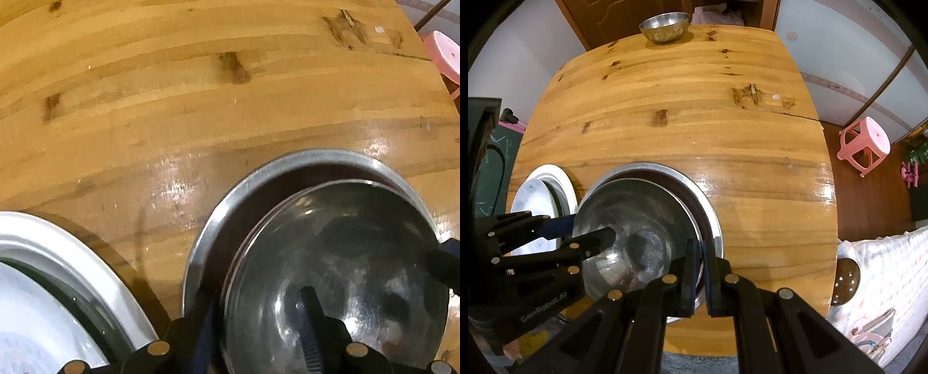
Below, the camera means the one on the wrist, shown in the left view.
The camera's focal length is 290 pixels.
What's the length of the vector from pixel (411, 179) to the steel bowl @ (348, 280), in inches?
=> 5.0
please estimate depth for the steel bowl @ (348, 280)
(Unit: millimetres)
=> 127
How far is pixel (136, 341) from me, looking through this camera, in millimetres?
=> 133
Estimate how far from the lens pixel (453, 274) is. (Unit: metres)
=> 0.099
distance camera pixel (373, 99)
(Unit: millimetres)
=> 213
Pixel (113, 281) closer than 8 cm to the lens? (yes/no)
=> No
